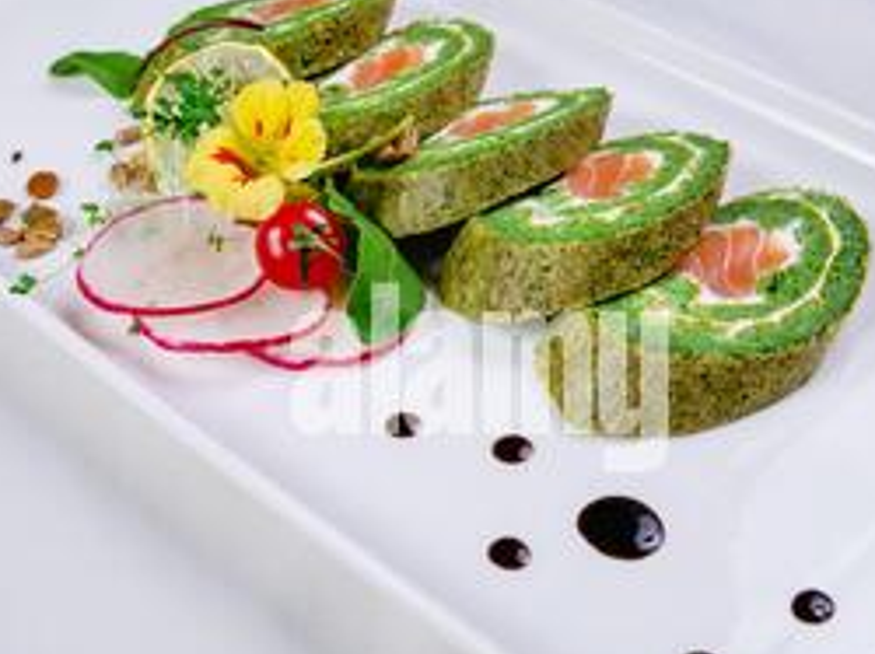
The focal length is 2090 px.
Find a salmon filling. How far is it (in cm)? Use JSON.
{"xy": [736, 260], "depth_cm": 44.6}
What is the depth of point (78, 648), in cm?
38.7
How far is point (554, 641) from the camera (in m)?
0.377
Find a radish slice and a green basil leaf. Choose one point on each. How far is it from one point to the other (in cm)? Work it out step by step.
Radish slice: at (243, 323), depth ≈ 43.8 cm
Green basil leaf: at (376, 278), depth ≈ 43.9 cm
Offset across the image ≈ 2.9 cm
Depth offset = 43.9 − 43.8 = 0.1 cm
Total distance = √(offset across the image² + depth offset²) = √(2.9² + 0.1²) = 2.9 cm
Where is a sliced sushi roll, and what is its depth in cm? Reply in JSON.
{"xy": [715, 323], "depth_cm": 42.7}
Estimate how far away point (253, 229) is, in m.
0.456
